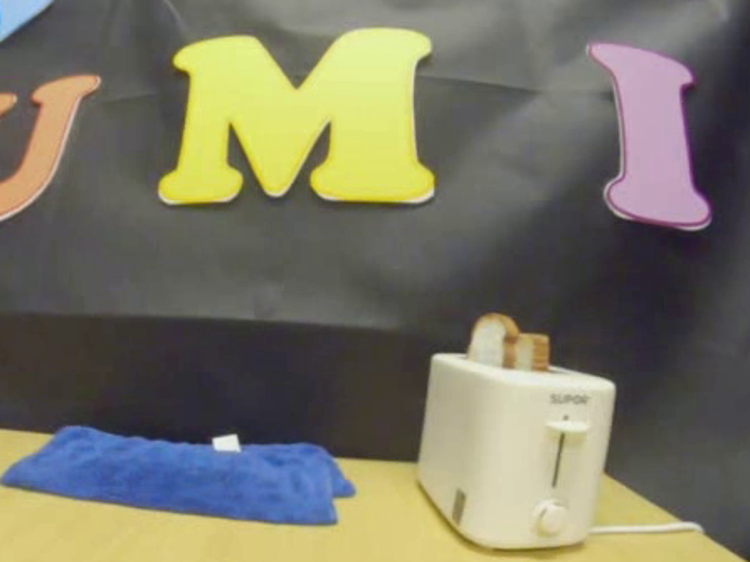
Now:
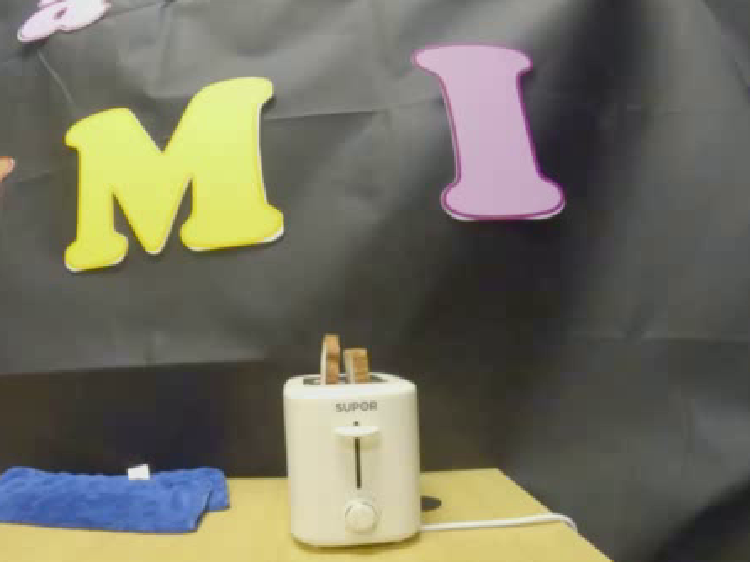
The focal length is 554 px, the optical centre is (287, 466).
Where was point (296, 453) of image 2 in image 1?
[489, 442]
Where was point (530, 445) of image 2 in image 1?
[639, 448]
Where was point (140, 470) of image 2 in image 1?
[228, 440]
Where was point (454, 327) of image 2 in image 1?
[597, 323]
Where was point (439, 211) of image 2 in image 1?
[600, 203]
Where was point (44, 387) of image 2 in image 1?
[115, 333]
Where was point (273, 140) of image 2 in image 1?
[427, 97]
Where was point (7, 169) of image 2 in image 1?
[91, 86]
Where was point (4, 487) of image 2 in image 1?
[65, 450]
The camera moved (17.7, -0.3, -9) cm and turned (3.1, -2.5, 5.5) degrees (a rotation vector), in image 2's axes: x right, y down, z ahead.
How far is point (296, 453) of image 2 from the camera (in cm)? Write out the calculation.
In image 1: (489, 442)
Lens distortion: too large to triangulate
Estimated depth: about 52.4 cm
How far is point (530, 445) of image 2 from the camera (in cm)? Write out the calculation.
In image 1: (639, 448)
Lens distortion: too large to triangulate
Estimated depth: about 73.2 cm
